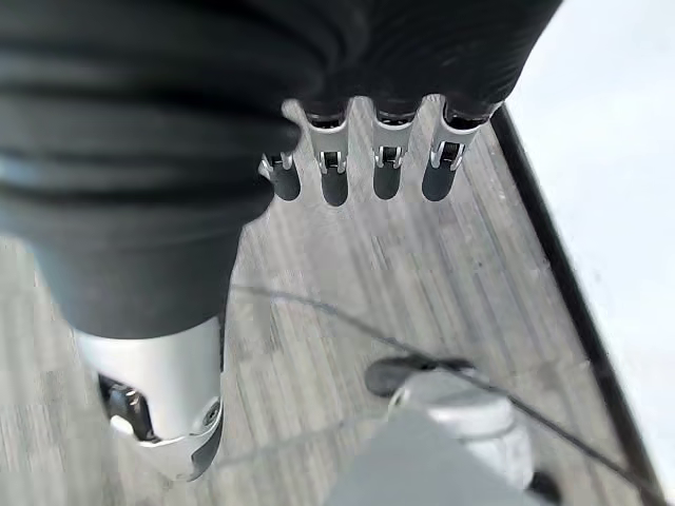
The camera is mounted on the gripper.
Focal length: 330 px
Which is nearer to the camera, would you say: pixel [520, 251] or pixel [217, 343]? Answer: pixel [217, 343]
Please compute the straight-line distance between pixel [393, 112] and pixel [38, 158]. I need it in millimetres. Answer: 107 millimetres
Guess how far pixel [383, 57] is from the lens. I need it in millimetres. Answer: 67 millimetres
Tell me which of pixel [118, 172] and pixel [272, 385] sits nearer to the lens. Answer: pixel [118, 172]
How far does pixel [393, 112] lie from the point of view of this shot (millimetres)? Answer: 120 millimetres
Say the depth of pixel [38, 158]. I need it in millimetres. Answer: 47 millimetres
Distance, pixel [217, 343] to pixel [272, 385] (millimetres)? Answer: 542 millimetres
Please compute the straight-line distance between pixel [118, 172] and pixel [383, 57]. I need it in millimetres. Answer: 54 millimetres
